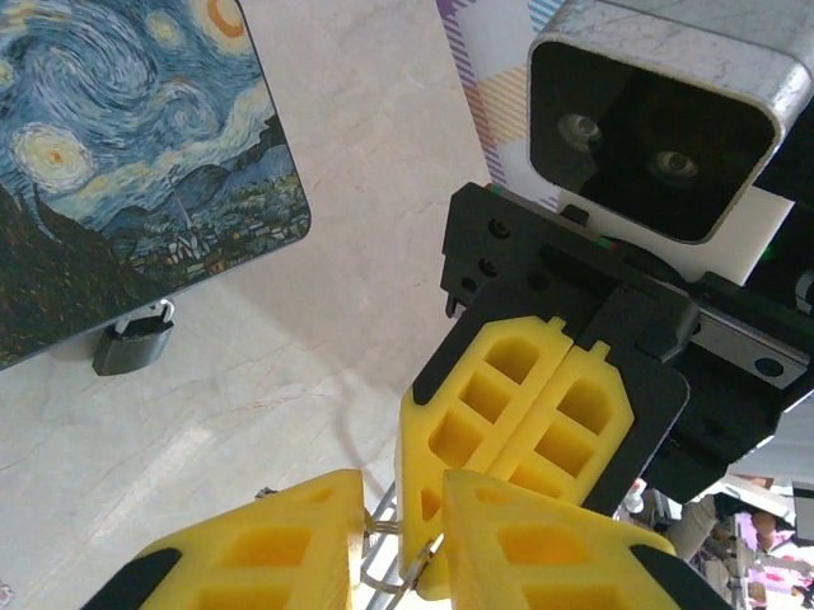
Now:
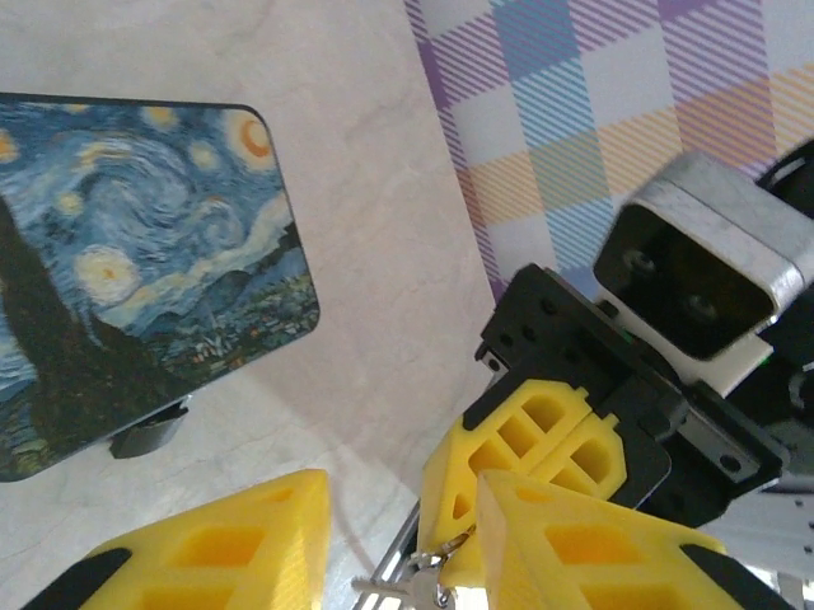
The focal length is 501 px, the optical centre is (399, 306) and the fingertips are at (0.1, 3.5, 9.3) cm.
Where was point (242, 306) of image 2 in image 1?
[220, 206]
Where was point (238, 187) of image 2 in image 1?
[208, 70]
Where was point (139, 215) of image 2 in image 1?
[88, 92]
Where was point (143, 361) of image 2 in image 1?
[106, 259]
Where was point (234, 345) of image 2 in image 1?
[213, 247]
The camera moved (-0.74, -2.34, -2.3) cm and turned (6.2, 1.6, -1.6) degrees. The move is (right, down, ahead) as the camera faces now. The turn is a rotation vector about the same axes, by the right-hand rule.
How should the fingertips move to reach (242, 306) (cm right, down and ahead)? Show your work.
In image 1: (220, 206)
Lens distortion: small
With the camera's turn undone = (220, 206) rotated by (-6.2, -1.6, 1.6) degrees = (209, 256)
Shift in y = 256 - 306 = -50 px
Pixels from centre = 256 - 306 = -50 px
Depth = (focal length * move down - pixels from centre * move ahead) / shift = (501 * (-2.34) - (-50) * (-2.3)) / (-50) = (-1172.34 - 115) / (-50) = -1287.34 / (-50) = 25.7 cm
Right of the camera = (x - centre x) * depth / focal length = (242 - 399) * 25.7 / 501 = -8.1 cm
Down from the camera = (y - centre y) * depth / focal length = (306 - 306) * 25.7 / 501 = 0.0 cm
Offset = (right, down, depth) - fingertips = (-8.1, 0.0, 25.7) - (0.1, 3.5, 9.3) = (-8.2, -3.5, 16.4) cm
Between the fingers? no
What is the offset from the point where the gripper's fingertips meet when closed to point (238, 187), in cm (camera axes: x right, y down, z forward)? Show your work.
In image 1: (208, 70)
Lens distortion: small
With the camera's turn undone = (208, 70) rotated by (-6.2, -1.6, 1.6) degrees = (206, 126)
Shift in y = 126 - 187 = -61 px
Pixels from centre = 126 - 306 = -180 px
Depth = (focal length * move down - pixels from centre * move ahead) / shift = (501 * (-2.34) - (-180) * (-2.3)) / (-61) = (-1172.34 - 414) / (-61) = -1586.34 / (-61) = 26.0 cm
Right of the camera = (x - centre x) * depth / focal length = (238 - 399) * 26.0 / 501 = -8.4 cm
Down from the camera = (y - centre y) * depth / focal length = (187 - 306) * 26.0 / 501 = -6.2 cm
Offset = (right, down, depth) - fingertips = (-8.4, -6.2, 26.0) - (0.1, 3.5, 9.3) = (-8.5, -9.7, 16.7) cm
Between the fingers? no
